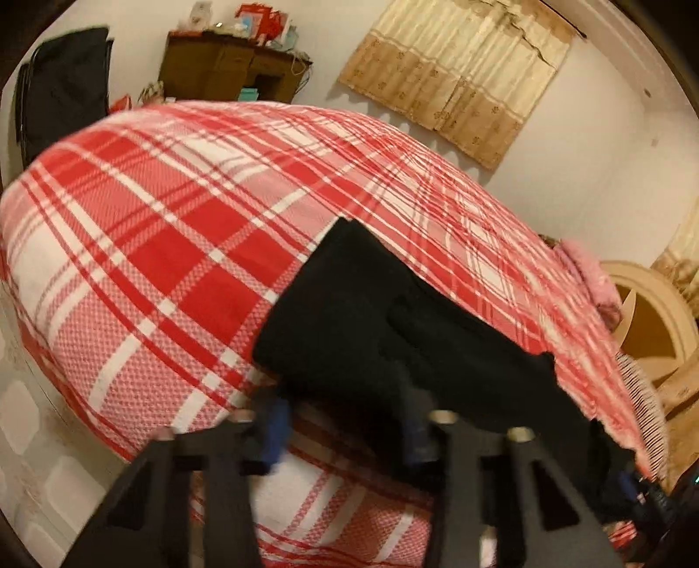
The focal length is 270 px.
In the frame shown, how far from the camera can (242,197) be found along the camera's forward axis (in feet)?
0.476

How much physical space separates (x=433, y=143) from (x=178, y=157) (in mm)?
2298

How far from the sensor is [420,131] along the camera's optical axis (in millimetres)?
1854

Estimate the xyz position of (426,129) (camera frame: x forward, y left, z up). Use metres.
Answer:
(1.828, -0.686, 1.417)

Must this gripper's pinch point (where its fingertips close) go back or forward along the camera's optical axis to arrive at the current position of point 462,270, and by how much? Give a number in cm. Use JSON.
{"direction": "forward", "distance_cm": 12.7}

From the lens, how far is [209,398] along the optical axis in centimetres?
8.0

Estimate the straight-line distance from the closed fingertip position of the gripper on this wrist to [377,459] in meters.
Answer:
0.048

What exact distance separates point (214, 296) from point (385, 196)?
0.750ft

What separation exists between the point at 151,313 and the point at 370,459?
4.06 inches

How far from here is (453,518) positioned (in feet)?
0.130

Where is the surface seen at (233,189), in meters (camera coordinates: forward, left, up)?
(0.145, 0.067, 0.067)

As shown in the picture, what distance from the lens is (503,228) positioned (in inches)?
23.78

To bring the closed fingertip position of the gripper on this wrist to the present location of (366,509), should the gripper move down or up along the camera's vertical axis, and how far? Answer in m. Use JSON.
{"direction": "down", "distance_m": 0.050}

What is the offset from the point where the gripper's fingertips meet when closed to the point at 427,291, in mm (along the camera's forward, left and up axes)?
(49, -58, 41)

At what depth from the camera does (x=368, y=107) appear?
182.7cm

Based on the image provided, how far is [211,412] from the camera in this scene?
78 millimetres

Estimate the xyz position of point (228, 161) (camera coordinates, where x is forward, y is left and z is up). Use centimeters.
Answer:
(16.1, 8.1, 9.9)

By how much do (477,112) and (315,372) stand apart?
7.863 feet

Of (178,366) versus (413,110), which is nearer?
(178,366)

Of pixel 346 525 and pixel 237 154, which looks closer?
pixel 346 525

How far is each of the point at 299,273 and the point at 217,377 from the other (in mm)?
64

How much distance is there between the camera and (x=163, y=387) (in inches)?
2.85

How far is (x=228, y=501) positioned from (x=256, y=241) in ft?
0.386

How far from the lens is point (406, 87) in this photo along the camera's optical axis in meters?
1.606

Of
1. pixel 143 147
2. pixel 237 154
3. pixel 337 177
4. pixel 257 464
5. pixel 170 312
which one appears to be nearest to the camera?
pixel 257 464

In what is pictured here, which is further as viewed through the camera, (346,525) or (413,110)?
(413,110)

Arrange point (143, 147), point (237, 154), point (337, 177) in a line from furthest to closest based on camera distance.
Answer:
1. point (337, 177)
2. point (237, 154)
3. point (143, 147)
